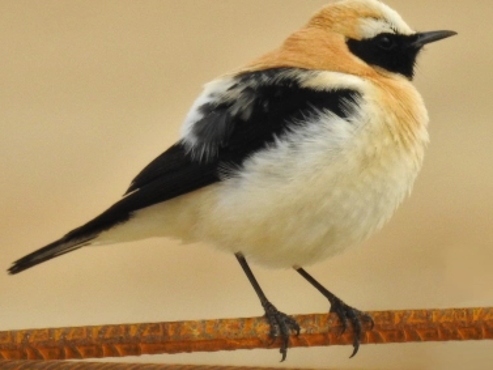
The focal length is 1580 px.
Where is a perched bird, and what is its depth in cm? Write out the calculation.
Location: (288, 156)
Opposite edges: (9, 269), (453, 34)
Apparent size = sqrt((453 - 9)^2 + (269 - 34)^2) = 502 px
Actual size: about 14.8 cm
Depth = focal length * actual size / apparent size = 1580 * 14.8 / 502 = 46.6 cm
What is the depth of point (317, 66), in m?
0.48
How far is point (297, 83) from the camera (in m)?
0.47
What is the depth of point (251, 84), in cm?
47.0
